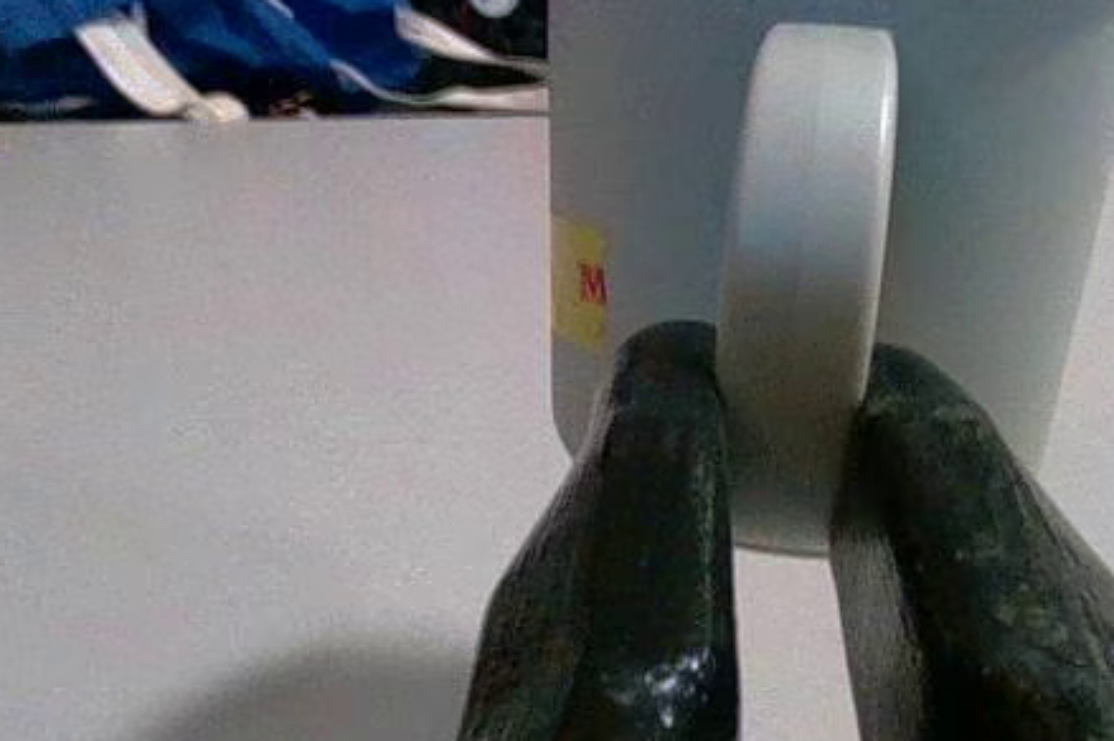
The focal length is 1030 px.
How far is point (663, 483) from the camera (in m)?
0.070
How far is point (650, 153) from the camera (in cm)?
11.4
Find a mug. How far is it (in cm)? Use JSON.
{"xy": [861, 148], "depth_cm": 8.4}
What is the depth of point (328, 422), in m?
0.277
